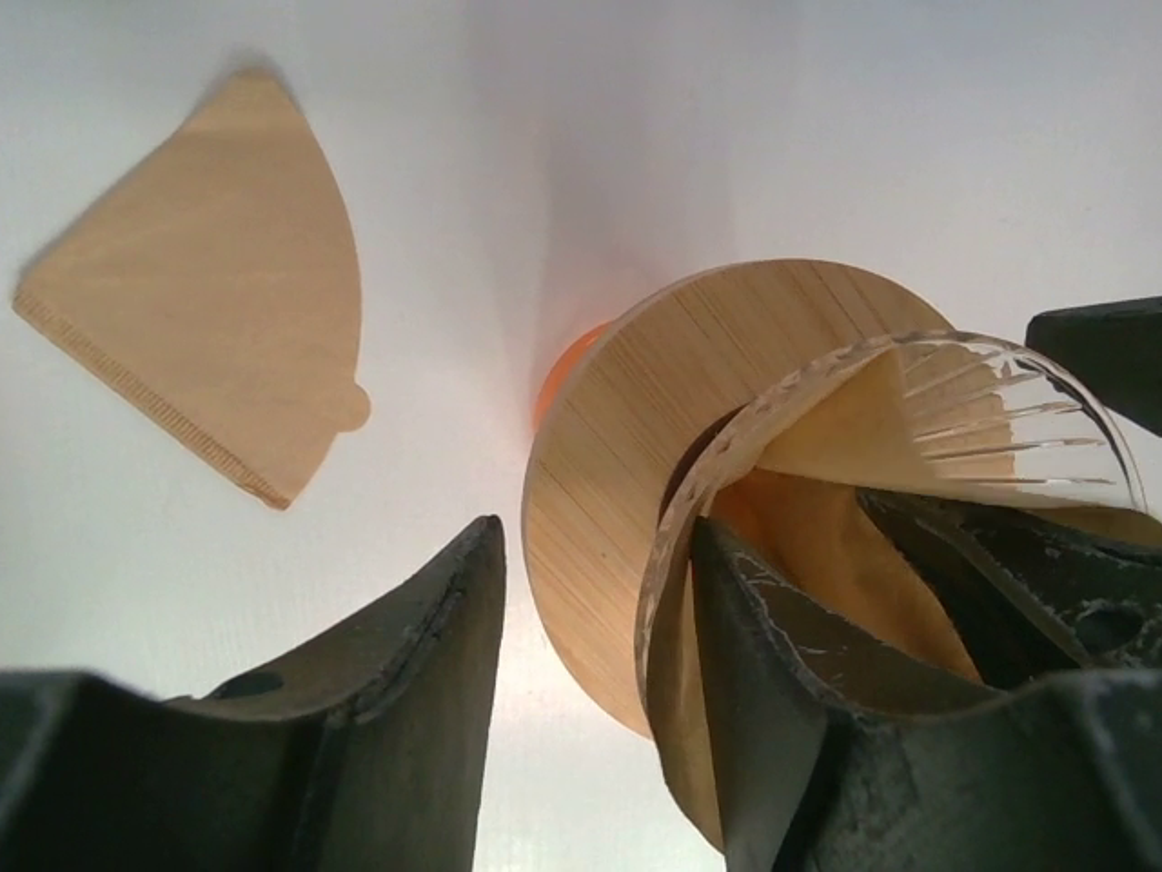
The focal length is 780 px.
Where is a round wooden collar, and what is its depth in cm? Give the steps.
Position in the image: (747, 318)
Edge pixels: (548, 634), (827, 261)
Span in pixels = sqrt((827 - 548)^2 + (634 - 261)^2) = 466 px
Real span ≈ 10.2 cm
Depth = focal length * real span / span in pixels = 780 * 10.2 / 466 = 17.1 cm
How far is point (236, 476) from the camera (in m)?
0.288
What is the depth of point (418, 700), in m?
0.075
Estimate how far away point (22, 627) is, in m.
0.284
